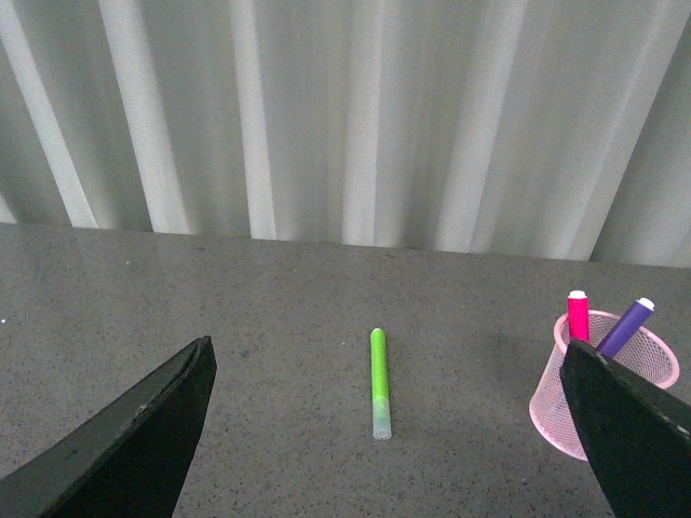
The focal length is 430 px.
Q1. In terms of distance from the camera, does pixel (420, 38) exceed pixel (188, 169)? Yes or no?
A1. No.

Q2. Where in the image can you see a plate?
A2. No plate in this image.

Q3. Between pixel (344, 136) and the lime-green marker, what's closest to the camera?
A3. The lime-green marker.

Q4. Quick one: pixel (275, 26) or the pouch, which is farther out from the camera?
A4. Pouch not found.

